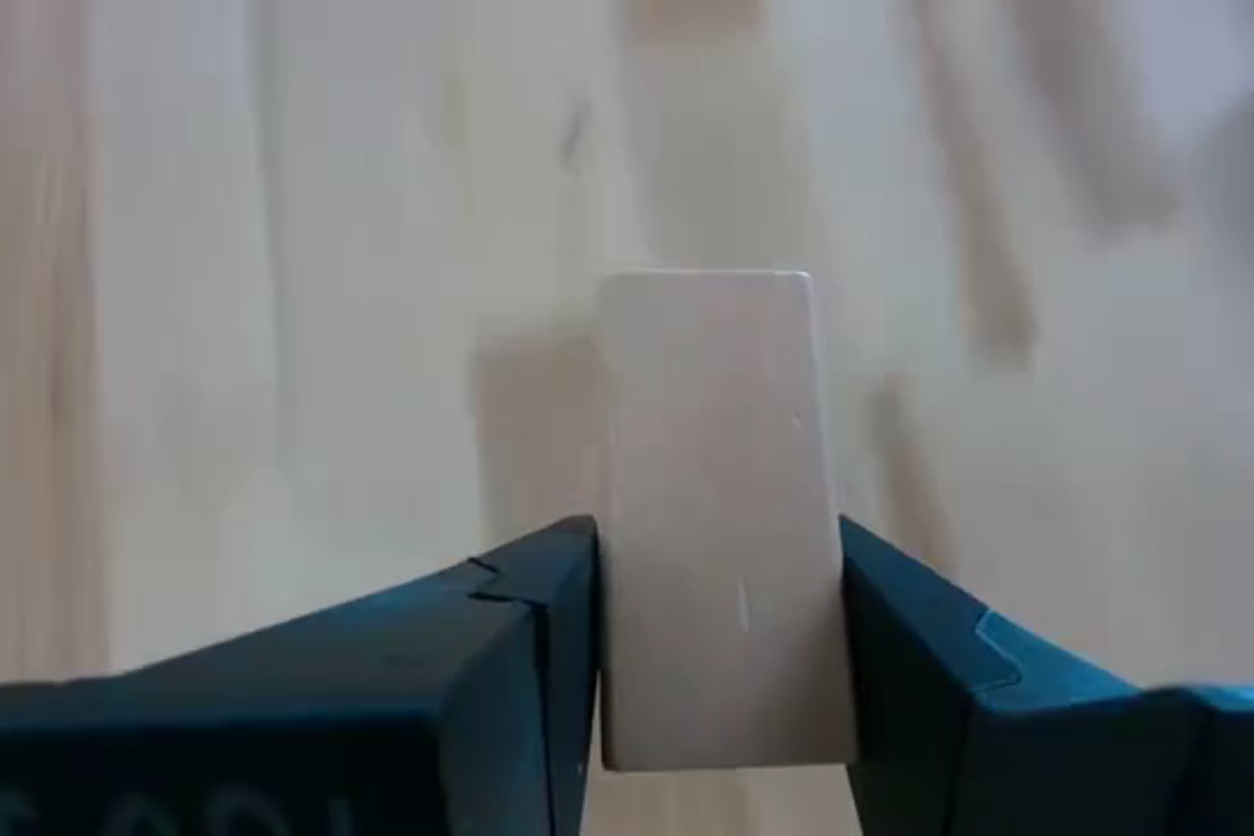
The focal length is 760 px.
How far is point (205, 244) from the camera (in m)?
0.187
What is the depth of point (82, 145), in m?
0.192
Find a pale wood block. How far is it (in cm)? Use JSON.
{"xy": [725, 646], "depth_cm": 8.6}
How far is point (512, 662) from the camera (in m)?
0.061
